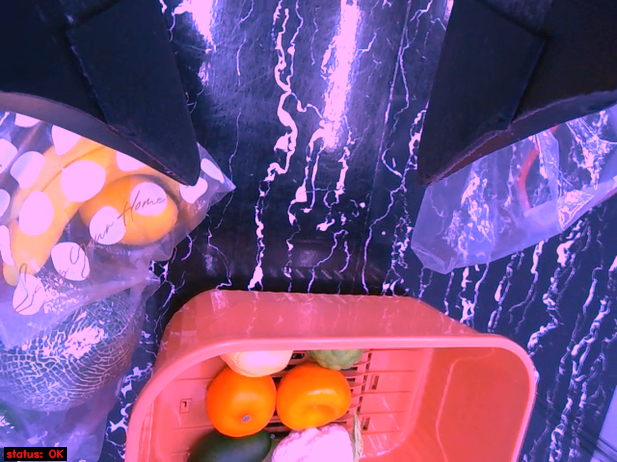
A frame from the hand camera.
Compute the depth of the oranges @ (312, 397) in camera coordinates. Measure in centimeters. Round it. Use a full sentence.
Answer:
From the viewpoint of this photo, the oranges @ (312, 397) are 41 cm away.
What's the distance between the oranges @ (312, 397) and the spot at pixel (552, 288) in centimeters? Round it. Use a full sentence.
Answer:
The distance of the oranges @ (312, 397) from the spot at pixel (552, 288) is about 44 cm.
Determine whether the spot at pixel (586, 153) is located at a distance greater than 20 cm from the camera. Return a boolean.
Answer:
True
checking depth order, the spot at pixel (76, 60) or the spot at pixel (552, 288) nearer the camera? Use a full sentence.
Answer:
Comparing the spot at pixel (76, 60) and the spot at pixel (552, 288), the smaller distance from the camera belongs to the spot at pixel (76, 60).
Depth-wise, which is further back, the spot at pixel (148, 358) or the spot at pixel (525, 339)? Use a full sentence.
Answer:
Of the spot at pixel (148, 358) and the spot at pixel (525, 339), the camera is farther from the spot at pixel (525, 339).
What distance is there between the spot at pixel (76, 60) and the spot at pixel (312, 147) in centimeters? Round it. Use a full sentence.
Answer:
The distance separating the spot at pixel (76, 60) and the spot at pixel (312, 147) is roughly 37 cm.
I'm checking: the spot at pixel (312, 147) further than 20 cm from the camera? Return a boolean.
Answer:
True
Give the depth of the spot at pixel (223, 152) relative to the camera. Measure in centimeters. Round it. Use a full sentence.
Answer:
The spot at pixel (223, 152) is at a depth of 40 cm.
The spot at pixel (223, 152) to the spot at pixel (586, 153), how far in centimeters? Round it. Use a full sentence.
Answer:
The estimated distance from the spot at pixel (586, 153) to the spot at pixel (223, 152) is 36 cm.
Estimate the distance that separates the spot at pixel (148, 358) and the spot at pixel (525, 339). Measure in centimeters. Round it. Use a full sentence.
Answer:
From the spot at pixel (148, 358) to the spot at pixel (525, 339) it is 56 cm.
